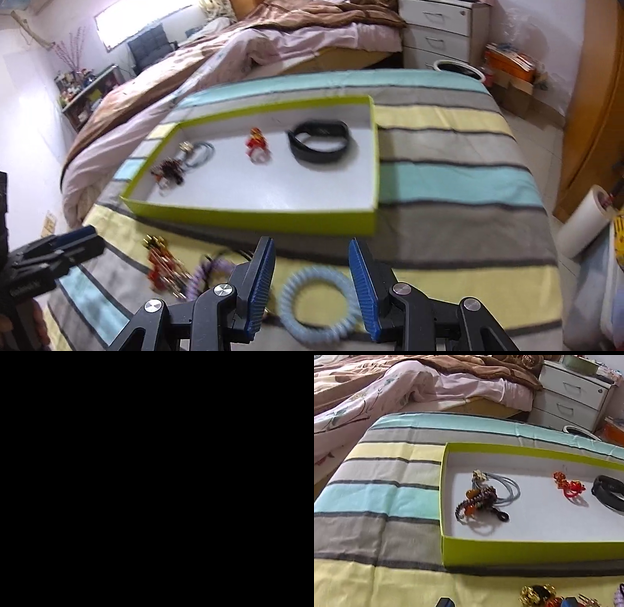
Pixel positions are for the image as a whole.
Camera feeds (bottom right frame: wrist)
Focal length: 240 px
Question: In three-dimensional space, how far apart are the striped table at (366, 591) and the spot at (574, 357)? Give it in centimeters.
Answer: I get 136.8 cm.

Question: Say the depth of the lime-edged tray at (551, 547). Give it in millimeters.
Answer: Looks like 170 mm.

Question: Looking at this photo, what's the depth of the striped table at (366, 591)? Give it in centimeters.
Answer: Somewhere near 15.1 cm.

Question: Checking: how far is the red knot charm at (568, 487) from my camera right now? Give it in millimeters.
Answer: The depth is 275 mm.

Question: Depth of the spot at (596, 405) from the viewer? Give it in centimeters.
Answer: The spot at (596, 405) sits about 111.5 cm away.

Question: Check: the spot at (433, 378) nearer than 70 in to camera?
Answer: yep

